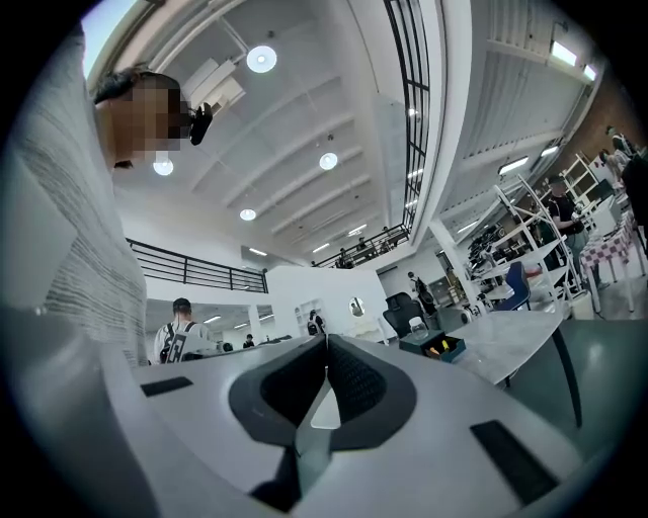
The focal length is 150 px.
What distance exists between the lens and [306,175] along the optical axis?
5.373m

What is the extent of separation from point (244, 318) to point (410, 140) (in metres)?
7.160

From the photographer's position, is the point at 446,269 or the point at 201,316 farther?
the point at 446,269

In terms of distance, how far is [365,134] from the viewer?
4.033 meters

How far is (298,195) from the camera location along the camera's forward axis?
598.4cm

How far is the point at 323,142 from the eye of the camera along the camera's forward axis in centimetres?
440.8

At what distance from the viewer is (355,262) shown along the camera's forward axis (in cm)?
647.3

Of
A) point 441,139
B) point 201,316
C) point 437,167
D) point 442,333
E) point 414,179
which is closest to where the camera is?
point 442,333

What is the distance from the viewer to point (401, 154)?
4856 mm

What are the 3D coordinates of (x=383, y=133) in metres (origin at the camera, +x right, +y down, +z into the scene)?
(1.590, -3.653, 3.444)

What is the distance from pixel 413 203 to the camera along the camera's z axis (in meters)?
4.076

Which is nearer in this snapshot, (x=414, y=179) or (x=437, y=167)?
(x=437, y=167)

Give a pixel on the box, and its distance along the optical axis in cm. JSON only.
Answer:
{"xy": [439, 347], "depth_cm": 56.6}

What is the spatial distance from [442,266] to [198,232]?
9.031 metres

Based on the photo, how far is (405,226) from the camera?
5798 millimetres

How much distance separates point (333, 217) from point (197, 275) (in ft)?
20.094

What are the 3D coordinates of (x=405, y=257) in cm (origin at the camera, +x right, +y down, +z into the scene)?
(304.3, -15.0, 556.3)

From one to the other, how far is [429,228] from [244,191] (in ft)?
20.095
